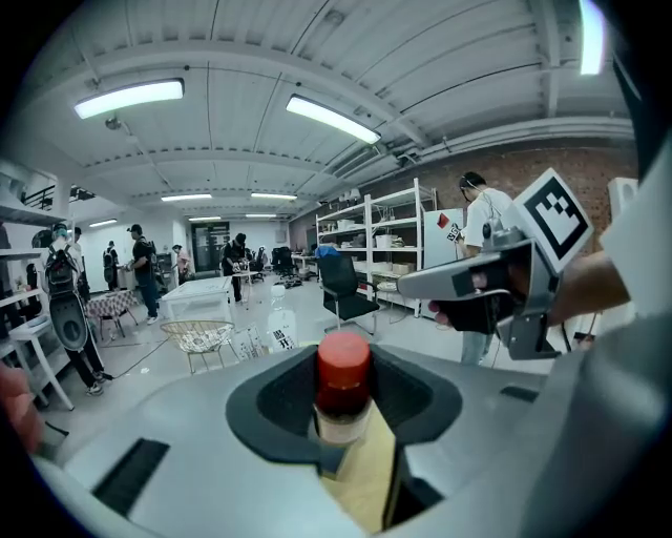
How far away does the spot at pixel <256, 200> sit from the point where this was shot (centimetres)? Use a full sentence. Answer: The distance between the lens and the spot at pixel <256, 200> is 465.7 cm.
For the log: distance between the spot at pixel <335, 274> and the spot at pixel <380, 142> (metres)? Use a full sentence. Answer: Taking depth into account, the spot at pixel <335, 274> and the spot at pixel <380, 142> are 2.444 m apart.
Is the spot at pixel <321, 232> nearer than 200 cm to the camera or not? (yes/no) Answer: No.
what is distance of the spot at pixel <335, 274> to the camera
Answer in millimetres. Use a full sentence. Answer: The spot at pixel <335, 274> has a depth from the camera of 1949 mm.
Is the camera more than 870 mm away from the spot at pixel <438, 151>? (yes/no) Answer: Yes.
